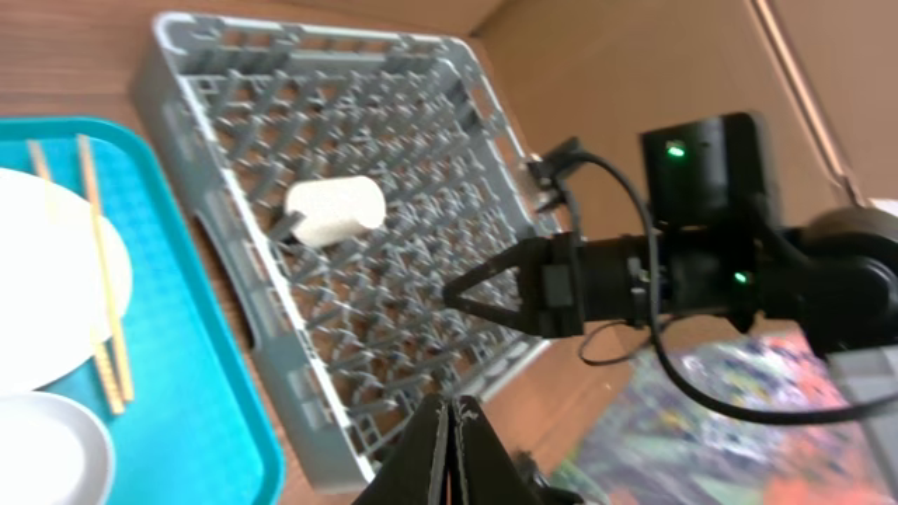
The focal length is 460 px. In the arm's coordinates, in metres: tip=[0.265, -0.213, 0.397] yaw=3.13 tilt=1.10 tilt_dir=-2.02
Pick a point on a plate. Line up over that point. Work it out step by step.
Plate: pixel (51, 281)
Going straight down, the gripper lands at: (126, 466)
Gap right in the image ≈ -0.094 m
Gap up in the image ≈ 0.135 m
Image right, in the arm's axes = (cos(yaw), sin(yaw)) = (cos(3.13), sin(3.13)) = (-1.000, 0.012)
Image up, in the arm's axes = (-sin(yaw), cos(yaw)) = (-0.012, -1.000)
Move = gap right * image right + gap up * image up = -0.094 * (-1.000, 0.012) + 0.135 * (-0.012, -1.000) = (0.092, -0.136) m
New position = tip + move = (0.265, -0.213) + (0.092, -0.136) = (0.357, -0.349) m
Distance to move = sqrt(0.092^2 + (-0.136)^2) = 0.164 m
Lined up before the move (within 0.02 m)? 0.164 >= 0.02, so no
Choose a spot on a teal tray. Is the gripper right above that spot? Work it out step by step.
Teal tray: pixel (198, 450)
Going straight down, the gripper lands at: (126, 466)
Gap right in the image ≈ 0.052 m
Gap up in the image ≈ 0.015 m
Image right, in the arm's axes = (cos(yaw), sin(yaw)) = (cos(3.13), sin(3.13)) = (-1.000, 0.012)
Image up, in the arm's axes = (-sin(yaw), cos(yaw)) = (-0.012, -1.000)
Move = gap right * image right + gap up * image up = 0.052 * (-1.000, 0.012) + 0.015 * (-0.012, -1.000) = (-0.052, -0.014) m
New position = tip + move = (0.265, -0.213) + (-0.052, -0.014) = (0.213, -0.227) m
Distance to move = sqrt((-0.052)^2 + (-0.014)^2) = 0.054 m
Lined up (within 0.02 m)? 0.054 >= 0.02, so no
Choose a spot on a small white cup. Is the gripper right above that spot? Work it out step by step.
Small white cup: pixel (338, 204)
Going straight down, the gripper lands at: (126, 466)
Gap right in the image ≈ 0.102 m
Gap up in the image ≈ 0.247 m
Image right, in the arm's axes = (cos(yaw), sin(yaw)) = (cos(3.13), sin(3.13)) = (-1.000, 0.012)
Image up, in the arm's axes = (-sin(yaw), cos(yaw)) = (-0.012, -1.000)
Move = gap right * image right + gap up * image up = 0.102 * (-1.000, 0.012) + 0.247 * (-0.012, -1.000) = (-0.105, -0.246) m
New position = tip + move = (0.265, -0.213) + (-0.105, -0.246) = (0.160, -0.459) m
Distance to move = sqrt((-0.105)^2 + (-0.246)^2) = 0.267 m
Lined up (within 0.02 m)? 0.267 >= 0.02, so no
